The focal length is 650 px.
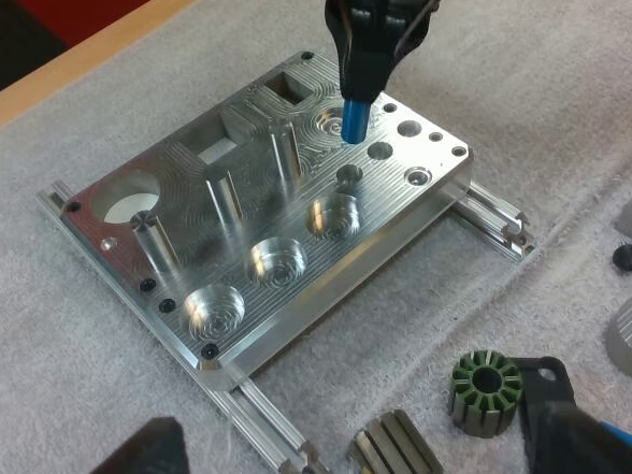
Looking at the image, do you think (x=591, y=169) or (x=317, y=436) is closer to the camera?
(x=317, y=436)

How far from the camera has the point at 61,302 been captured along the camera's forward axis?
0.473 meters

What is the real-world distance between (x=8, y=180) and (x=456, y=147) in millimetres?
366

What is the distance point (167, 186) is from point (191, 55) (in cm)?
22.3

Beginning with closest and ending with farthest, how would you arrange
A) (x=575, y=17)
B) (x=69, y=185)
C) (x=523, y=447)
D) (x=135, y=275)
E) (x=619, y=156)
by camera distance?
(x=523, y=447), (x=135, y=275), (x=619, y=156), (x=69, y=185), (x=575, y=17)

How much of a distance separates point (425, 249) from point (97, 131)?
30.7 centimetres

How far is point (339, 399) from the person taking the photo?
40.5cm

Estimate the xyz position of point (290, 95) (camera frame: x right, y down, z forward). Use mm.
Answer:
(-20, -111, 518)

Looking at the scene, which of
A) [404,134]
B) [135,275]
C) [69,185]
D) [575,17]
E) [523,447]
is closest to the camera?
[523,447]

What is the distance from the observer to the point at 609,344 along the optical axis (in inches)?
15.76

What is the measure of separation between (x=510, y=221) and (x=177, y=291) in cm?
22.8

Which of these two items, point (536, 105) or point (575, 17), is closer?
point (536, 105)

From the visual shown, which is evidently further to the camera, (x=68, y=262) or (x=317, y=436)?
(x=68, y=262)

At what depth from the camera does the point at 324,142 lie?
0.466 metres

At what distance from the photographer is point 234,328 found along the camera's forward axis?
384 millimetres

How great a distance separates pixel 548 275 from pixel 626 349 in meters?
0.076

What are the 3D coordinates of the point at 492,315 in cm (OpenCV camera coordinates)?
(11.7, 5.2, 42.9)

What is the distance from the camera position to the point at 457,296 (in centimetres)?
44.1

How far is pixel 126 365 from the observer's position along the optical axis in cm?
43.6

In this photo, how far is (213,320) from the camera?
1.275 feet

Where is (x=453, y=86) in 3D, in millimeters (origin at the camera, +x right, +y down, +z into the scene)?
(118, -130, 568)

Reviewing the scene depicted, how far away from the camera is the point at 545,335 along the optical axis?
16.40 inches

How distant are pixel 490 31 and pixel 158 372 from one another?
0.421 meters
